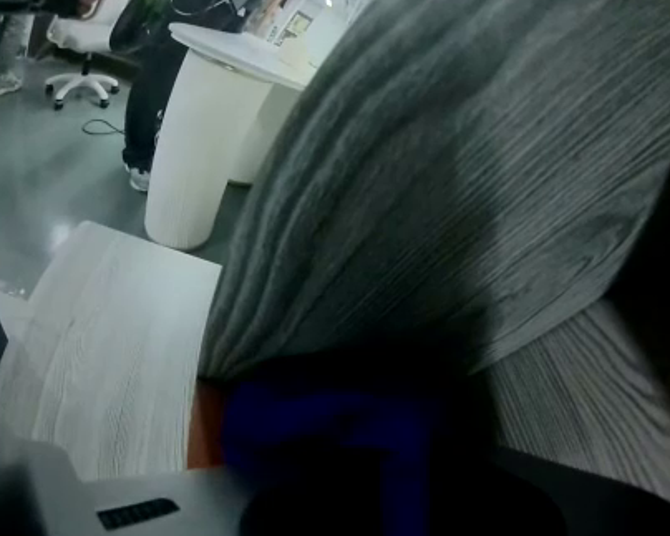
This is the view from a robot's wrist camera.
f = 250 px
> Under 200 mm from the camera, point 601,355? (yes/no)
Yes.
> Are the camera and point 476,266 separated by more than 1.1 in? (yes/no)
Yes.
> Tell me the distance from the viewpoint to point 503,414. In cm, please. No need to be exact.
About 9 cm.
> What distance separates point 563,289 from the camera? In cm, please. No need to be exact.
About 7 cm.
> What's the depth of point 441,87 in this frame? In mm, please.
About 32 mm.
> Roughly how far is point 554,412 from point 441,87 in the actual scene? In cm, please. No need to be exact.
About 13 cm.
